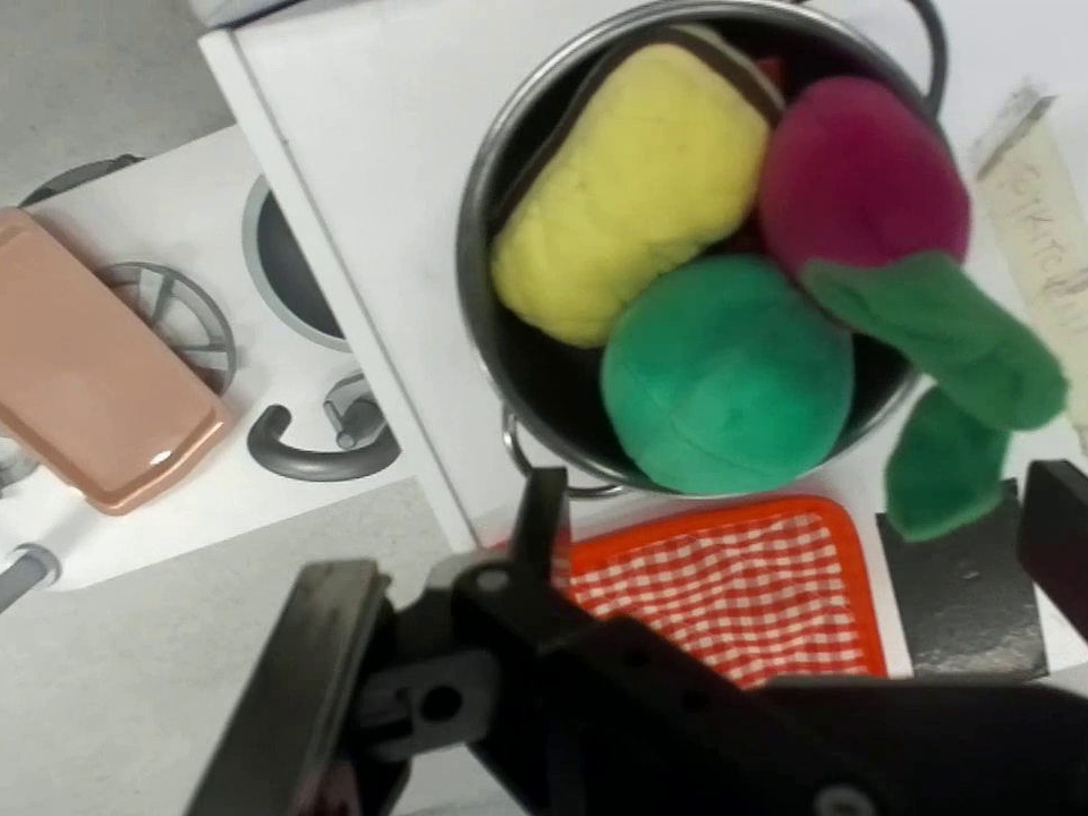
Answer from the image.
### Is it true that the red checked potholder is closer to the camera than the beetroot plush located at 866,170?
no

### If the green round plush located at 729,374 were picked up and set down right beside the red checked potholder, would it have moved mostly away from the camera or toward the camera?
away from the camera

